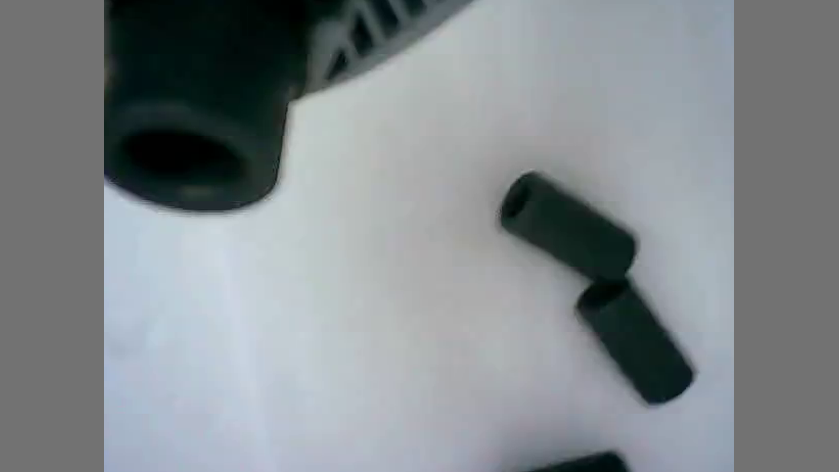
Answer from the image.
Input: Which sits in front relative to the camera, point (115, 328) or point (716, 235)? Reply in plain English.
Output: Looks like point (716, 235).
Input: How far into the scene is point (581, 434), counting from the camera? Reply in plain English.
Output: Depth: 24.5 centimetres.
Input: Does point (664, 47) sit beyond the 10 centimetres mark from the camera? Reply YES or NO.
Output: YES.
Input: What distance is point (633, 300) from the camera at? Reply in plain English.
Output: Somewhere near 23.5 centimetres.
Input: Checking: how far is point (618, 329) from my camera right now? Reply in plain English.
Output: Maybe 23.6 centimetres.
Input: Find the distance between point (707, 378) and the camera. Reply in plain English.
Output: Approximately 24.0 centimetres.
